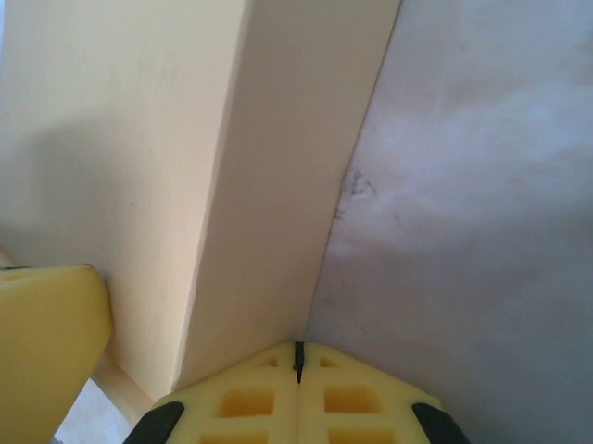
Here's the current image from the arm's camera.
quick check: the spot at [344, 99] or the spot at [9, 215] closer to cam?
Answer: the spot at [344, 99]
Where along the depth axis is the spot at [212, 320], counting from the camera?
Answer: about 6.8 cm
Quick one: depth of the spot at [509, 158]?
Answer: about 6.7 cm
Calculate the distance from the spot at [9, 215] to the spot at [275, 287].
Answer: about 11.2 cm
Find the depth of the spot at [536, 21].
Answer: about 6.4 cm
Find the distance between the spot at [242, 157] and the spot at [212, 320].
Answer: about 3.1 cm
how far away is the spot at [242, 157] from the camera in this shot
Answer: about 6.2 cm
